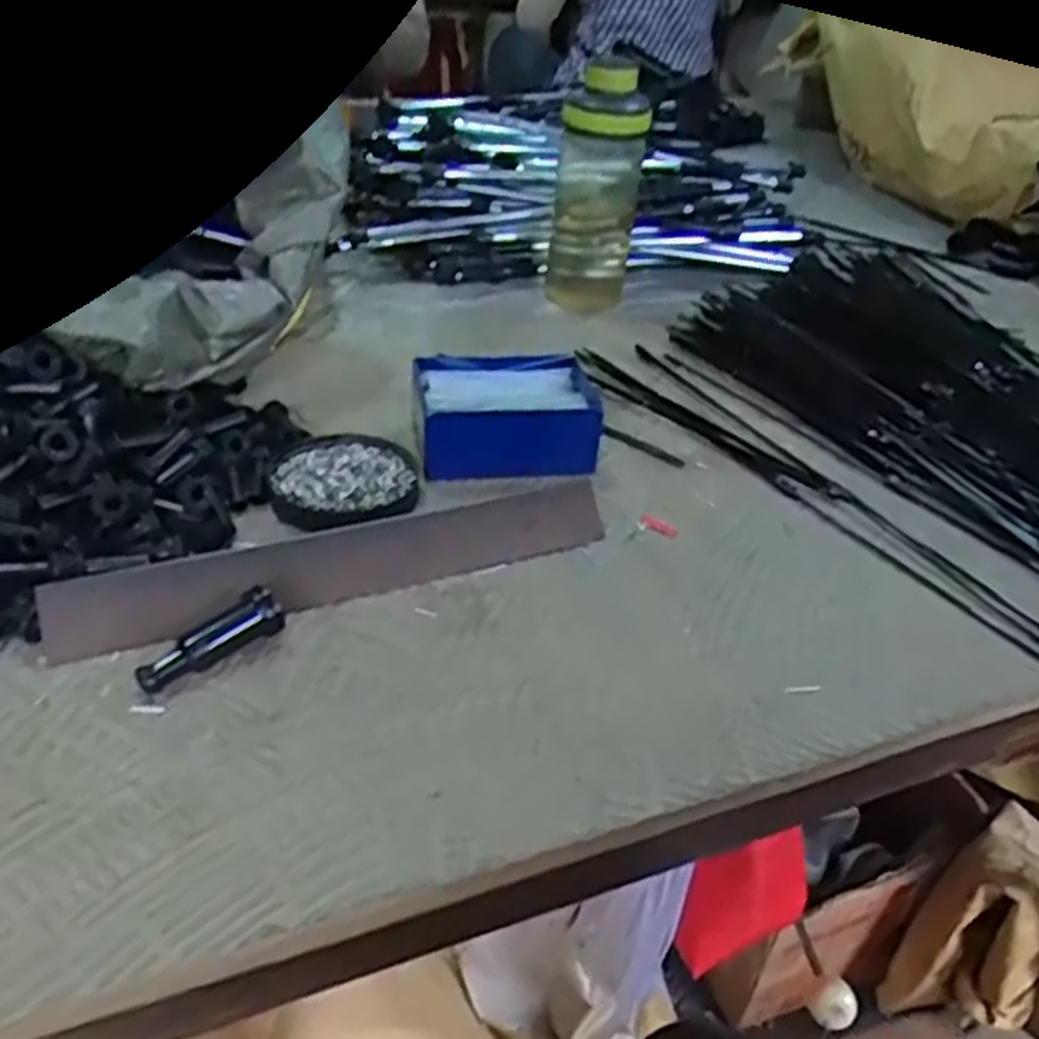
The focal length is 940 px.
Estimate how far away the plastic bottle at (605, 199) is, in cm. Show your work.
Opposite edges: (613, 56), (587, 311)
Physical size ≈ 22.7 cm
Size in the image = √((613 - 587)² + (311 - 56)²) = 256 px
Depth = focal length · physical size / size in the image = 940 · 22.7 / 256 = 83.4 cm
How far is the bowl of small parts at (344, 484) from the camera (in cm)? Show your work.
Opposite edges: (269, 493), (417, 465)
Physical size ≈ 8.7 cm
Size in the image = √((417 - 269)² + (493 - 465)²) = 151 px
Depth = focal length · physical size / size in the image = 940 · 8.7 / 151 = 54.2 cm
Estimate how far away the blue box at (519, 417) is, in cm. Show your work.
Opposite edges: (415, 417), (602, 417)
Physical size ≈ 11.8 cm
Size in the image = 602 - 415 = 187 px
Depth = focal length · physical size / size in the image = 940 · 11.8 / 187 = 59.3 cm
